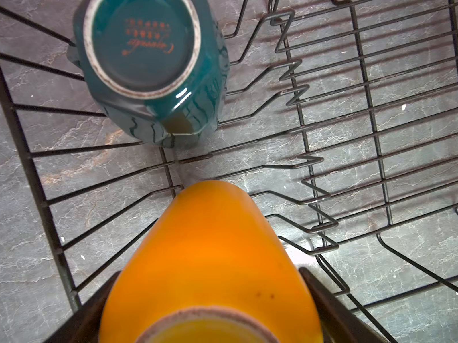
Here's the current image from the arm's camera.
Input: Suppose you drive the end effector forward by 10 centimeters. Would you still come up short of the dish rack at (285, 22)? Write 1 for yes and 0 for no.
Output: 1
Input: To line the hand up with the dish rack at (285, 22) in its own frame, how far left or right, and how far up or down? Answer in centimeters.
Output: 8.3 centimeters right and 12.8 centimeters up
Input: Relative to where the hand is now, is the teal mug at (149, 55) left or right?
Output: left
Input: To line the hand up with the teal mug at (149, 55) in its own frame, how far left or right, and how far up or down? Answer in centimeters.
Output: 2.4 centimeters left and 9.2 centimeters up
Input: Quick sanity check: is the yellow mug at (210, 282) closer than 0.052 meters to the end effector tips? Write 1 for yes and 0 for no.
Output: 1
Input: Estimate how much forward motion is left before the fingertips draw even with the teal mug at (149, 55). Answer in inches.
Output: 1.1 inches
